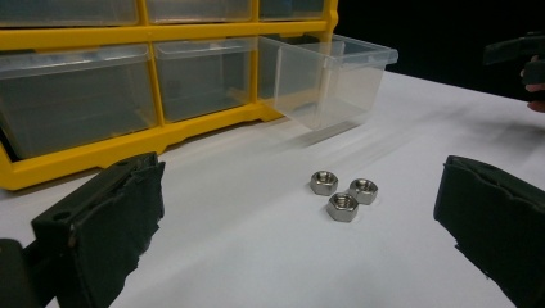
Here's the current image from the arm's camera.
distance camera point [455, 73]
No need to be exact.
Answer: 658 millimetres
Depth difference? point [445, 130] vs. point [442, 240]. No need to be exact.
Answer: 172 millimetres
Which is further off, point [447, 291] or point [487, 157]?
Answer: point [487, 157]
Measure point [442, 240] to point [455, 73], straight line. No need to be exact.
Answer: 608 millimetres
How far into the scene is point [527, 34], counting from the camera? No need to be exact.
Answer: 355 millimetres
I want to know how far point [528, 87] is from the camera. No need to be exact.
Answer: 321 millimetres
